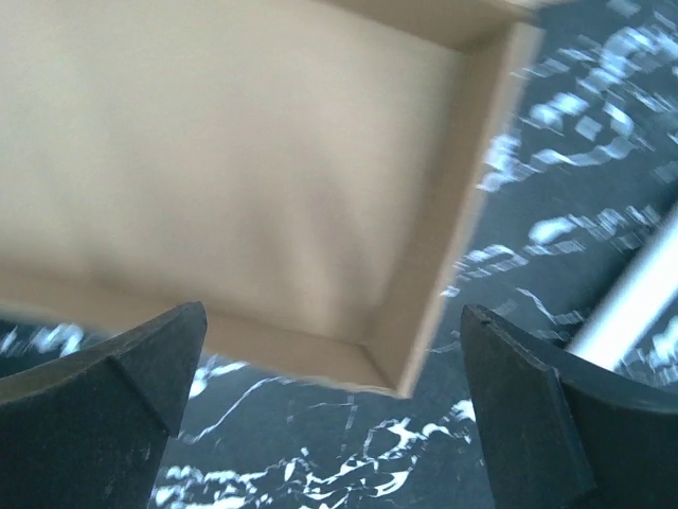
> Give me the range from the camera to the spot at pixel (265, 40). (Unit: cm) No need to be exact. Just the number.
24
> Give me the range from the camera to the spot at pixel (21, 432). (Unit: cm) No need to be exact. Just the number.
7
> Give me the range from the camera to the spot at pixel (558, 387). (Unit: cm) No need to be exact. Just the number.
8
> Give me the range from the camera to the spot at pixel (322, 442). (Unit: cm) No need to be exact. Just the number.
29
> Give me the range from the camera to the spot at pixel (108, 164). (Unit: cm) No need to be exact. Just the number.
24
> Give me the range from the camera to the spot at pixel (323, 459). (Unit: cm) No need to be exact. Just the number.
30
